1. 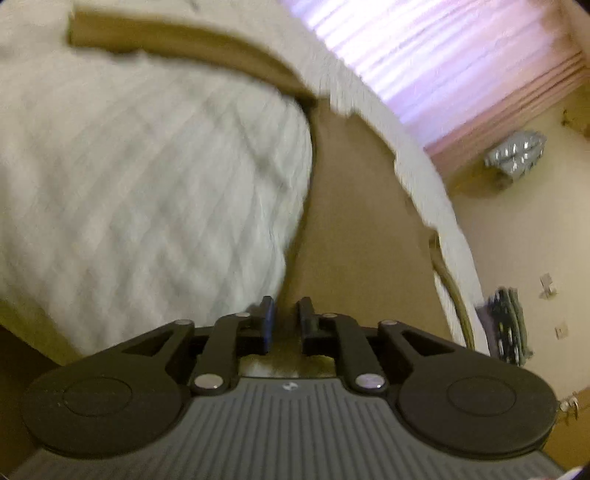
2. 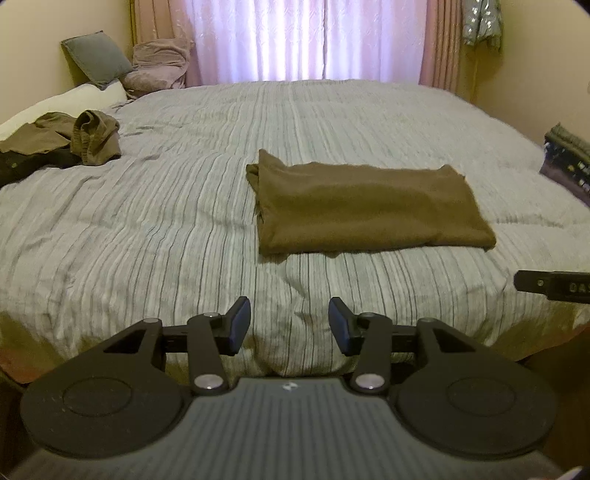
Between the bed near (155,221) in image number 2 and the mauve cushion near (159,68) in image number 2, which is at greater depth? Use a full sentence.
Between the mauve cushion near (159,68) in image number 2 and the bed near (155,221) in image number 2, the one that lies farther from the camera is the mauve cushion.
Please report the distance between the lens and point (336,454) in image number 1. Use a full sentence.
Seen from the camera, point (336,454) in image number 1 lies at a depth of 4.0cm.
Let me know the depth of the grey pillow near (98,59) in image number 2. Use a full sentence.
The grey pillow near (98,59) in image number 2 has a depth from the camera of 99.6cm.
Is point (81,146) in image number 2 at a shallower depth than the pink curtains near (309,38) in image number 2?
Yes.
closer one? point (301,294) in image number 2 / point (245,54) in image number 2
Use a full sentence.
Comparing how far point (301,294) in image number 2 and point (245,54) in image number 2 are from the camera, the nearer is point (301,294) in image number 2.
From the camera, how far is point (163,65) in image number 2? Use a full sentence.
The camera is separated from point (163,65) in image number 2 by 148.7cm.
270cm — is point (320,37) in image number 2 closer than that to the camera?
Yes.
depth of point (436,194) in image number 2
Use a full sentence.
Measured from the camera, point (436,194) in image number 2 is 40.4cm away.
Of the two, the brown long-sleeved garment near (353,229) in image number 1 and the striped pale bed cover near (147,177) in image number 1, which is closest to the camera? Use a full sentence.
The nearer to the camera, of the brown long-sleeved garment near (353,229) in image number 1 and the striped pale bed cover near (147,177) in image number 1, is the striped pale bed cover.
